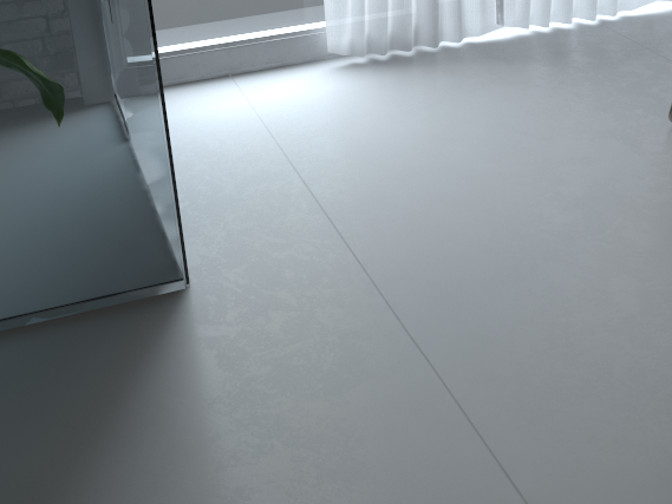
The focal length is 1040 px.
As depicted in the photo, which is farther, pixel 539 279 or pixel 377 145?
pixel 377 145

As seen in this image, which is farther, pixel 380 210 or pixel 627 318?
pixel 380 210

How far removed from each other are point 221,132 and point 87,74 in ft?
3.22

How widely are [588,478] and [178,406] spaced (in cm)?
71

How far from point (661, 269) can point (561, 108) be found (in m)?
0.88

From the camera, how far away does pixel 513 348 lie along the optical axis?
1.97 meters

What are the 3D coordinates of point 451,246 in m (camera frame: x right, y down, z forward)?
(0.25, -0.01, 2.30)

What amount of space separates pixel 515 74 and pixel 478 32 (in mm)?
343

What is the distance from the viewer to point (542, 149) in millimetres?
2692

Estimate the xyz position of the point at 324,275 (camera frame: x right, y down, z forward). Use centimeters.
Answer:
(-2, 5, 223)

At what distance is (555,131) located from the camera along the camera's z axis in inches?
110

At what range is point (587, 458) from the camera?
1.71 m

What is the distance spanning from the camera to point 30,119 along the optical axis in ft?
6.43

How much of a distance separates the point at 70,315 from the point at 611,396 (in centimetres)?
107

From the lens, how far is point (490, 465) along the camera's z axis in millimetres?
1710

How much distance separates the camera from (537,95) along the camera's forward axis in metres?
3.01

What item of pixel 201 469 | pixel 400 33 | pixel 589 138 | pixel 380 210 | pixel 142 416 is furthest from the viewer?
pixel 400 33

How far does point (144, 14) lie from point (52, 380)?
0.69 metres

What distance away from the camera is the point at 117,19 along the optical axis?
192cm

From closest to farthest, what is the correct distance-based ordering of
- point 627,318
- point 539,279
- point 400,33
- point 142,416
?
point 142,416, point 627,318, point 539,279, point 400,33

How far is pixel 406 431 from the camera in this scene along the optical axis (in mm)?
1794

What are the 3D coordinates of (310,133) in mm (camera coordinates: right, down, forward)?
(-72, -325, 2876)

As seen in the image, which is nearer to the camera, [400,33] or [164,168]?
[164,168]
